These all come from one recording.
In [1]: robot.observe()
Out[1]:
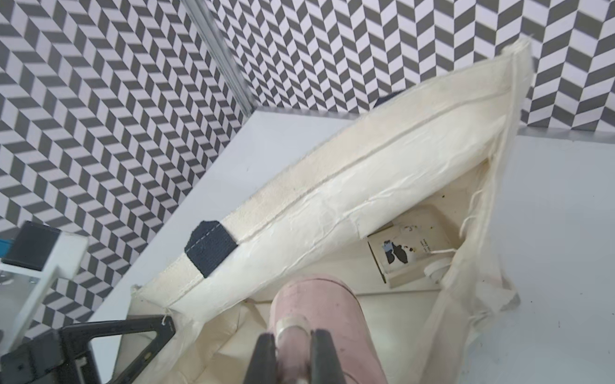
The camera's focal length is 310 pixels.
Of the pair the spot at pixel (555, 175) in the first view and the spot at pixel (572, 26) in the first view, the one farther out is the spot at pixel (555, 175) in the first view.
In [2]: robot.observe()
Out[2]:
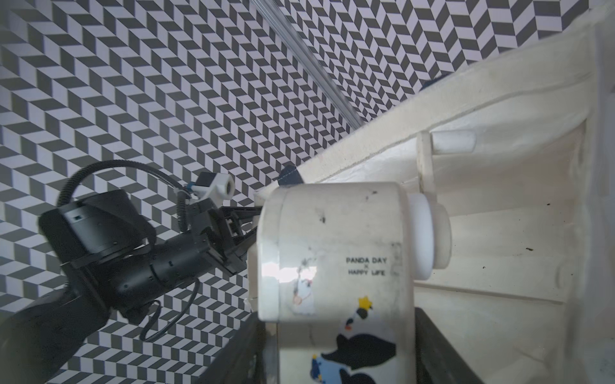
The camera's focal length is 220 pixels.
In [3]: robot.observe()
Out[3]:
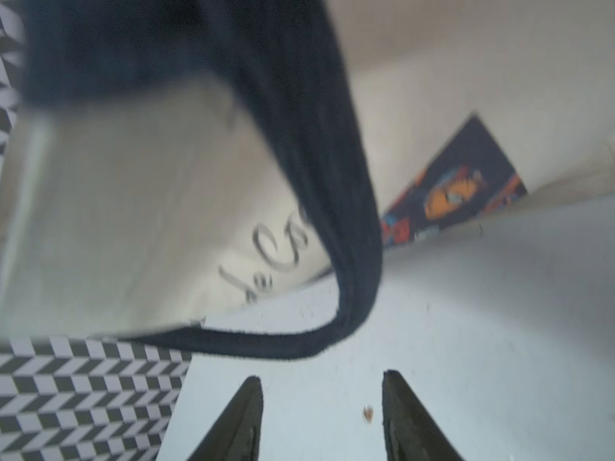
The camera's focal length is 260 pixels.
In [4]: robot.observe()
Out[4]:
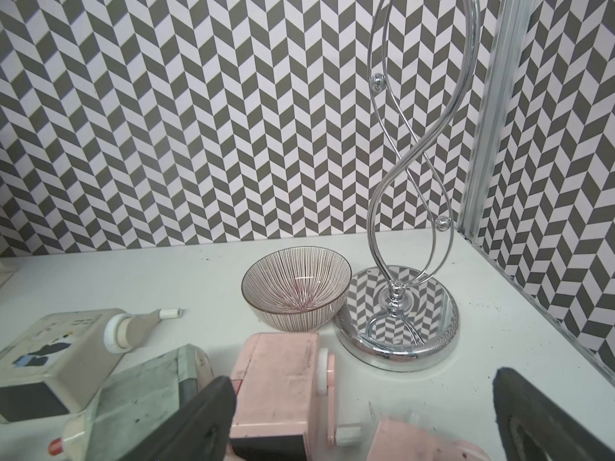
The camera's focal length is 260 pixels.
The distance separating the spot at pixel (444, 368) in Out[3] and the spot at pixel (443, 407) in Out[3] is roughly 2 cm.
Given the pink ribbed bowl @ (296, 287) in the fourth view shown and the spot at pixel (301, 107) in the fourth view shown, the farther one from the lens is the spot at pixel (301, 107) in the fourth view shown.
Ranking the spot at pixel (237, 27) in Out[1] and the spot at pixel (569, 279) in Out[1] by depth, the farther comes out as the spot at pixel (237, 27) in Out[1].
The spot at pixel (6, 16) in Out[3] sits 28 cm from the camera.
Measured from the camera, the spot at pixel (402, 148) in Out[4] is 51 cm away.
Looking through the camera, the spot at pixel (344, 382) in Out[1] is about 8 cm away.
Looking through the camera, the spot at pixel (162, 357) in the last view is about 25 cm away.
